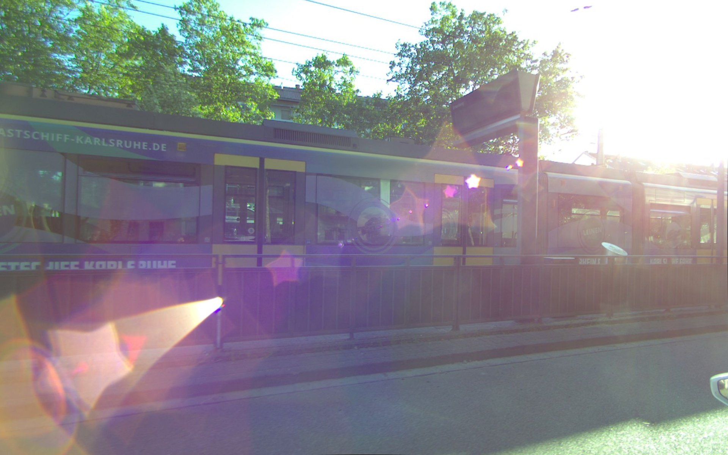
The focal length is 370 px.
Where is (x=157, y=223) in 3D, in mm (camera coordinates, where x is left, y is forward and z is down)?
(3325, 5932, -102)

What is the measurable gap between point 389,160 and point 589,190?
5637 millimetres

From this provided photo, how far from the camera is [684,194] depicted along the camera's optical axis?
10.8m

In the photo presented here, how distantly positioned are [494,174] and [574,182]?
2.43 meters

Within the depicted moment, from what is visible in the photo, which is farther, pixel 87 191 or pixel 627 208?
pixel 627 208

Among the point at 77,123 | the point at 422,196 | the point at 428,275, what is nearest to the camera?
the point at 428,275

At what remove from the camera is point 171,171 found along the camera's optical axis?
5947mm

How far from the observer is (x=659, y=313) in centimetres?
614

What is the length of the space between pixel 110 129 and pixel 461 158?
6.47 m

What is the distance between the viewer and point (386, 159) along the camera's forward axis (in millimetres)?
7333

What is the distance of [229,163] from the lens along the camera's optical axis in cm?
630

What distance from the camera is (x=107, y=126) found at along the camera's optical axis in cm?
562

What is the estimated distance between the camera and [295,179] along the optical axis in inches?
262

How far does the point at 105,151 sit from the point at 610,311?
8.10 m

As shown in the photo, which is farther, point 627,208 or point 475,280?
point 627,208

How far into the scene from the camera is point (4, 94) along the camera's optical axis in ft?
17.5

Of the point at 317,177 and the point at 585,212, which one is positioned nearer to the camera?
the point at 317,177

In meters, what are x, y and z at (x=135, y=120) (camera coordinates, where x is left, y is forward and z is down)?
(3.68, 5.93, -1.68)

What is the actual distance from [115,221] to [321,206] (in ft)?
10.7

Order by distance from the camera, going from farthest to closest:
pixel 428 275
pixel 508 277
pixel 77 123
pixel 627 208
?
1. pixel 627 208
2. pixel 77 123
3. pixel 508 277
4. pixel 428 275

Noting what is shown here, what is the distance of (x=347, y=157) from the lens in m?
6.99

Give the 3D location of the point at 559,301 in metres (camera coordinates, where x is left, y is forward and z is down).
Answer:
(-2.83, 5.47, 1.00)

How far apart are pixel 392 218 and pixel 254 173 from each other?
11.2 ft
